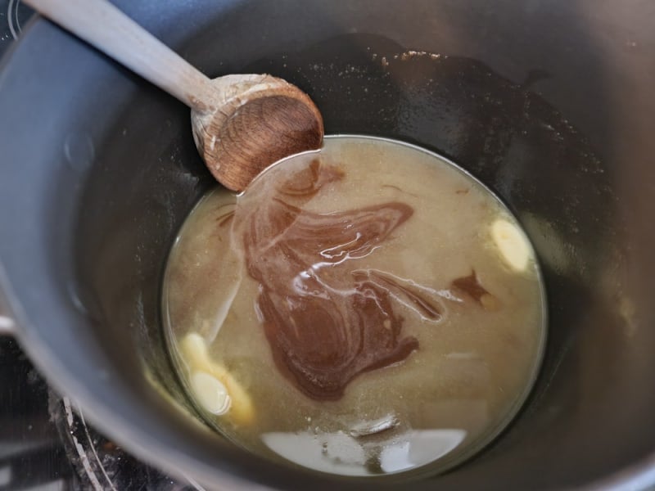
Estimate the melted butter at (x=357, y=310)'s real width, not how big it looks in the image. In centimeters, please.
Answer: approx. 16.9 centimeters
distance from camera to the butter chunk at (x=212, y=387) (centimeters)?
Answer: approx. 34.7 centimeters
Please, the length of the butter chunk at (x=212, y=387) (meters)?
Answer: approx. 0.044 meters
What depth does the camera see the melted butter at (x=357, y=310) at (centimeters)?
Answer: approx. 36.4 centimeters
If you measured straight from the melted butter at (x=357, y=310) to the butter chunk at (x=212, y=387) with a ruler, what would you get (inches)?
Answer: approx. 2.8 inches
